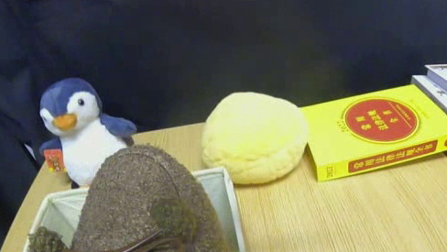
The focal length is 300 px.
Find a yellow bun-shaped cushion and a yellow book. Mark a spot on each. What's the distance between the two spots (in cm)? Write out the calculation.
Yellow bun-shaped cushion: at (255, 137), depth: about 40.8 cm
Yellow book: at (380, 131), depth: about 44.0 cm
Difference in the image plane: about 21.2 cm
Depth difference = 44.0 - 40.8 = 3.2 cm
Total distance = sqrt(difference in the image plane^2 + depth difference^2) = sqrt(21.2^2 + 3.2^2) = 21.4 cm
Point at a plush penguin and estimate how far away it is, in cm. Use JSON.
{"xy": [78, 131], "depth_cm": 44.0}
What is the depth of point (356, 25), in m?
0.559
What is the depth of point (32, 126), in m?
0.733
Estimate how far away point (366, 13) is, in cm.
53.7
